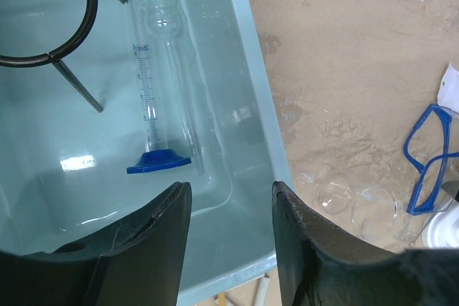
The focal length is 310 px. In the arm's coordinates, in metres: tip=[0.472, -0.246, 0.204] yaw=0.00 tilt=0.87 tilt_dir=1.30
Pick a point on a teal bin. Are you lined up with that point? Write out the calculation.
Teal bin: pixel (37, 154)
Going straight down, the gripper lands at: (188, 161)
Error right in the image ≈ -0.133 m
Error up in the image ≈ 0.007 m
Image right, in the arm's axes = (cos(yaw), sin(yaw)) = (cos(0.00), sin(0.00)) = (1.000, 0.000)
Image up, in the arm's axes = (-sin(yaw), cos(yaw)) = (0.000, 1.000)
Move = error right × image right + error up × image up = -0.133 × (1.000, 0.000) + 0.007 × (0.000, 1.000) = (-0.133, 0.007) m
Goal = tip + move = (0.472, -0.246) + (-0.133, 0.007) = (0.339, -0.239) m
Length of the move = √((-0.133)² + 0.007²) = 0.133 m
Lined up (within 0.02 m)? 0.133 ≥ 0.02, so no
